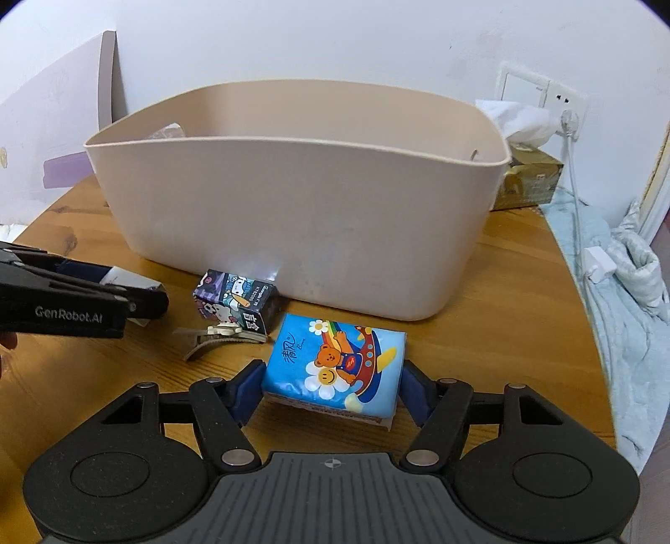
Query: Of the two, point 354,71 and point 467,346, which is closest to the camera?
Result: point 467,346
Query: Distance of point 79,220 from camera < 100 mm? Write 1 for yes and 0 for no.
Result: 0
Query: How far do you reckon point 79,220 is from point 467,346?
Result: approximately 453 mm
